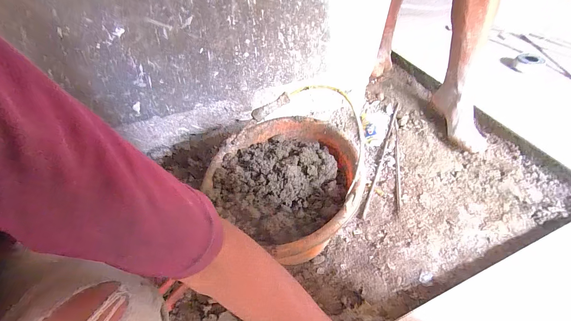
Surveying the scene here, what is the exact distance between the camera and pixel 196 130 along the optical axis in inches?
25.17

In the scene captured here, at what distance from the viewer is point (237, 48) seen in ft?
1.80

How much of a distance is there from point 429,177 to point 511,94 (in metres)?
0.67

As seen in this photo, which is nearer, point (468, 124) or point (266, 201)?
point (266, 201)

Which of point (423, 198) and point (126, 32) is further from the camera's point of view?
point (423, 198)

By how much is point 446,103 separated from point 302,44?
1.719 feet

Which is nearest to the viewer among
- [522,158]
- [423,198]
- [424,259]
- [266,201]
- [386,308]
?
[266,201]

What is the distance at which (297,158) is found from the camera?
1.486ft

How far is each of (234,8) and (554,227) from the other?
2.652 ft

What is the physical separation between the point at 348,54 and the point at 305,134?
0.33 m

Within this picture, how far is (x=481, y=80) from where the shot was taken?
1.06 meters

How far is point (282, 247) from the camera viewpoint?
1.185ft

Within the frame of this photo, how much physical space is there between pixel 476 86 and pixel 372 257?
94.2cm

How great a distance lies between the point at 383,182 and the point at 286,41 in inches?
16.53

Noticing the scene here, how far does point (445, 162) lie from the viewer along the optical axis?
2.381ft

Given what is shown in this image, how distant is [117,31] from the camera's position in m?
0.46

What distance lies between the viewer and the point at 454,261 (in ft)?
1.75

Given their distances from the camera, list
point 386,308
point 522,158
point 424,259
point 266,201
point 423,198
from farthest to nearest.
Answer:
point 522,158, point 423,198, point 424,259, point 386,308, point 266,201

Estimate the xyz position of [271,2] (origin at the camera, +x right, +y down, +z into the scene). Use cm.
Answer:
(-2.8, -32.4, 53.1)

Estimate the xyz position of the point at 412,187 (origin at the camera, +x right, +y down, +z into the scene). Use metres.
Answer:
(0.324, 0.069, 0.662)

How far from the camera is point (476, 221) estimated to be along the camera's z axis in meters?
0.59

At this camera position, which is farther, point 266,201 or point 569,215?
point 569,215

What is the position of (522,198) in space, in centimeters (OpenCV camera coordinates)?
(57.6, 9.3, 63.0)
